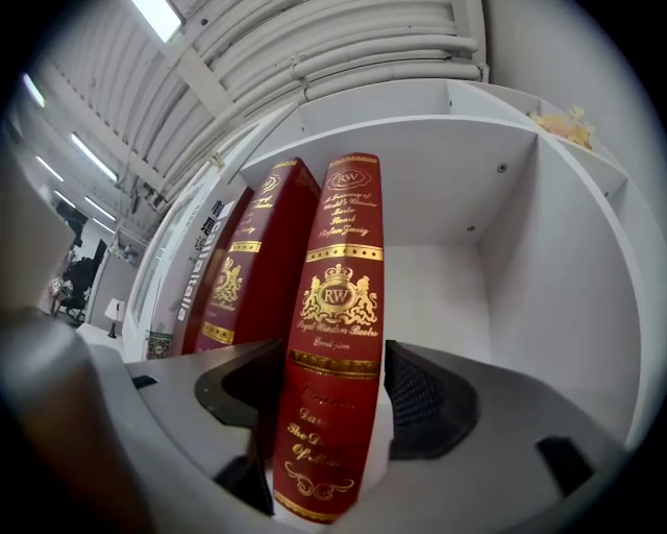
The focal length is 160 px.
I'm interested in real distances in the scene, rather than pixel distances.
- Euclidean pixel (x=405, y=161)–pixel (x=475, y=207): 13.6 centimeters
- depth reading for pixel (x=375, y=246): 8.2 centimeters
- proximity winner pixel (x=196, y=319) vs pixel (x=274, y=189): Pixel (x=196, y=319)
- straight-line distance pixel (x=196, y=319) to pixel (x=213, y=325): 3.3 centimeters
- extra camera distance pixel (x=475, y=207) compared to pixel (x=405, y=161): 2.7 centimeters
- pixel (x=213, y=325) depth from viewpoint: 8.1 centimeters
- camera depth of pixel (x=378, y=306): 7.1 centimeters
